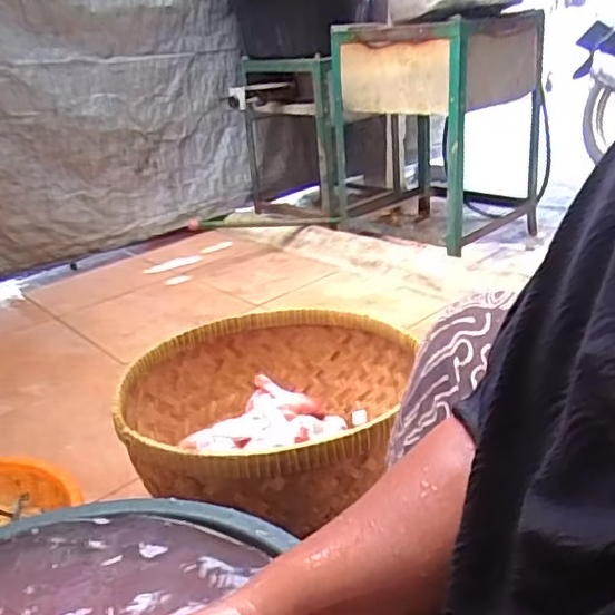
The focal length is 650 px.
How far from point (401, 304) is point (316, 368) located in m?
0.576

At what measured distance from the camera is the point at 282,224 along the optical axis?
2136 mm

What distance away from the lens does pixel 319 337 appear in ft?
3.593

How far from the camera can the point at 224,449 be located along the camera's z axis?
0.954m

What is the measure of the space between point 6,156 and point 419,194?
1261mm

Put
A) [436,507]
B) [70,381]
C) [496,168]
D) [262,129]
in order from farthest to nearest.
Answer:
[262,129]
[496,168]
[70,381]
[436,507]

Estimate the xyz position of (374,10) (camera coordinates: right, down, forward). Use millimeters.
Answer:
(225, -991, 2155)

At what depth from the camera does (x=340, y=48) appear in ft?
5.981

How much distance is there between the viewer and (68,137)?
79.77 inches

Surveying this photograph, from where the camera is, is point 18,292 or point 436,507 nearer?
point 436,507

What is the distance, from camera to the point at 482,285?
5.238 ft

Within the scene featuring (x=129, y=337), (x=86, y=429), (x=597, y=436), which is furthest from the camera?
(x=129, y=337)

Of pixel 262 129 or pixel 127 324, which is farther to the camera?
pixel 262 129

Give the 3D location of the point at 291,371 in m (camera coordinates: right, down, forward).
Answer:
(-0.028, 0.110, 1.106)

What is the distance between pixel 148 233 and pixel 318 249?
2.063 feet

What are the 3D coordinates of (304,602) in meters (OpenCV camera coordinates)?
(-0.002, 0.162, 0.355)

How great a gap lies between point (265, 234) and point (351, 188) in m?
0.392

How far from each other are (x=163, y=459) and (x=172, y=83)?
5.823ft

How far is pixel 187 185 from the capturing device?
7.606 feet

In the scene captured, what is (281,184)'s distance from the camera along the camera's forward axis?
102.00 inches

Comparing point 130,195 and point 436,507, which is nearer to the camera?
point 436,507

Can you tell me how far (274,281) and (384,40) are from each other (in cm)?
72.4

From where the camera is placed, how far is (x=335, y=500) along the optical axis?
2.458 feet
